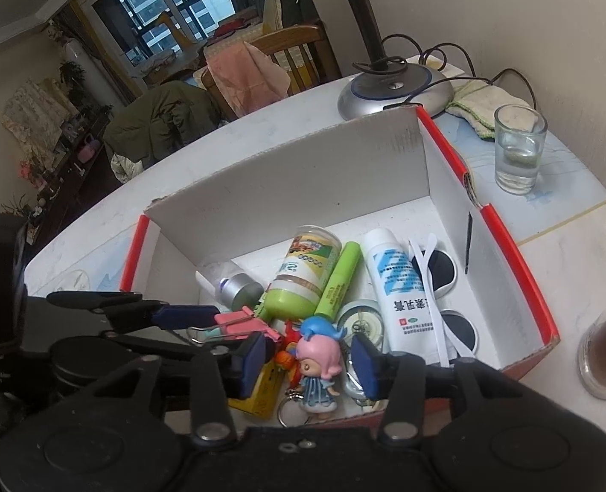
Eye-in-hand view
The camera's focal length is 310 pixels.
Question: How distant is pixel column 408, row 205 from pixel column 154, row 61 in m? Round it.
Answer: 3.5

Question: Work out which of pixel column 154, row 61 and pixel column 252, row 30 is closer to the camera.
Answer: pixel column 252, row 30

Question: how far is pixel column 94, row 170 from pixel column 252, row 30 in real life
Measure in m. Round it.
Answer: 2.6

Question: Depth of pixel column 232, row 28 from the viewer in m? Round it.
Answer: 2.7

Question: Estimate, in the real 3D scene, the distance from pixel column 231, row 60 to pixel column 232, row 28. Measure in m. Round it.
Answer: 2.5

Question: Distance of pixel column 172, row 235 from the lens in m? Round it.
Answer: 0.3

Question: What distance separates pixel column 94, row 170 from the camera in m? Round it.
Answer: 3.3

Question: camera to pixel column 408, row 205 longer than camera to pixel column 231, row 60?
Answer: No

